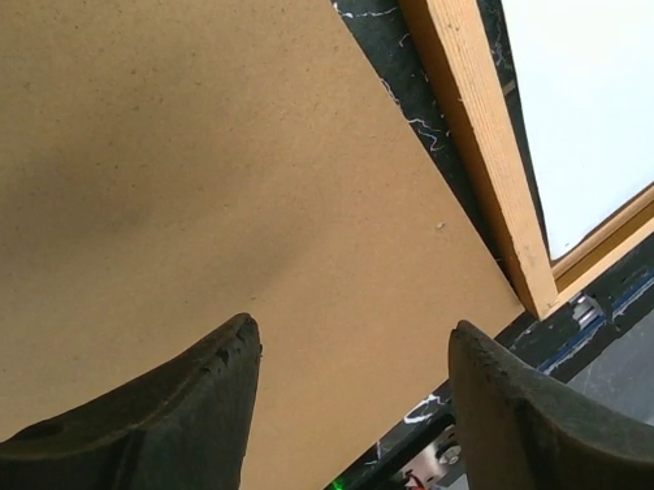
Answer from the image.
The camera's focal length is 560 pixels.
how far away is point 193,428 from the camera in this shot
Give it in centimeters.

Estimated at 9.2 cm.

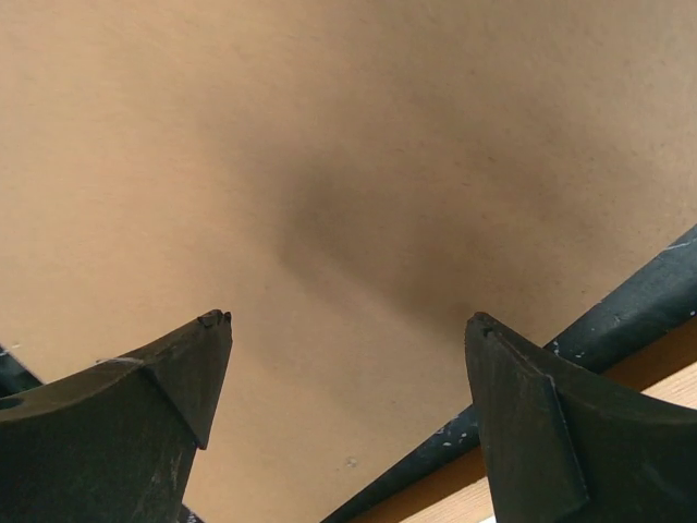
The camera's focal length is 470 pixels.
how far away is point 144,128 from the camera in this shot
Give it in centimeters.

Estimated at 18.1 cm.

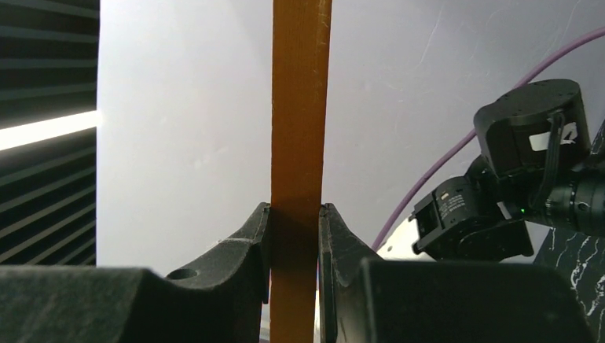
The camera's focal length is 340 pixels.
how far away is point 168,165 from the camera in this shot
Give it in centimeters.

Estimated at 74.3 cm.

